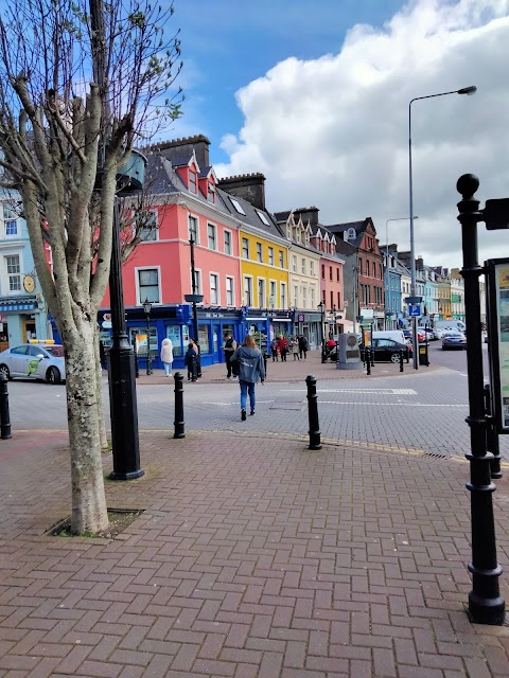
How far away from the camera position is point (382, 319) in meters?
65.4

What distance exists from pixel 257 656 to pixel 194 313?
18.8 metres

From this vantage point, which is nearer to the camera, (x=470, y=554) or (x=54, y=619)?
(x=54, y=619)

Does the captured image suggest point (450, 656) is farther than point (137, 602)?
No

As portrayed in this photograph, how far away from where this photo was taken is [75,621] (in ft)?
9.62

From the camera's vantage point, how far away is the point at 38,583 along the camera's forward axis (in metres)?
3.41

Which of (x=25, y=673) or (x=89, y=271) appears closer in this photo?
(x=25, y=673)

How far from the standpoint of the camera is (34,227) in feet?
13.7

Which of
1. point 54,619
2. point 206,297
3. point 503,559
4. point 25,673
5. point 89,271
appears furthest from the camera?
point 206,297

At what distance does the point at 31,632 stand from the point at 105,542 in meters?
1.15

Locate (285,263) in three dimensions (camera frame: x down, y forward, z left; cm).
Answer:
(-612, 3972, -252)

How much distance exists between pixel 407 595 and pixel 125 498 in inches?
117

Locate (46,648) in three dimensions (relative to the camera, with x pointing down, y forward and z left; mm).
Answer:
(1694, 2689, 1138)

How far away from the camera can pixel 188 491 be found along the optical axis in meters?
5.21

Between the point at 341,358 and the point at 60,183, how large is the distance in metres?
19.8

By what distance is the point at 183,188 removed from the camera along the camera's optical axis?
2594 cm

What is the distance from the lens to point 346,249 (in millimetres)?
58344

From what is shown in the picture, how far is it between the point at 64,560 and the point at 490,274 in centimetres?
359

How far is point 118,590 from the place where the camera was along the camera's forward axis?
326 centimetres

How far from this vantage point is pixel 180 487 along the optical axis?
532 cm

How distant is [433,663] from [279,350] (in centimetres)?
2730

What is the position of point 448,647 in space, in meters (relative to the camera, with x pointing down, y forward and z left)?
(1.62, 2.59, -1.02)

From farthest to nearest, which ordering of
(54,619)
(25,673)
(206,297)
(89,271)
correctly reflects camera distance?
(206,297), (89,271), (54,619), (25,673)
